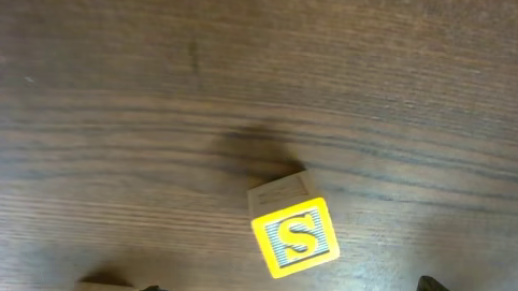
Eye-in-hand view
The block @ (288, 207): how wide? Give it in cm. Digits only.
3
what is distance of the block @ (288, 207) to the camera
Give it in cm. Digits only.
14
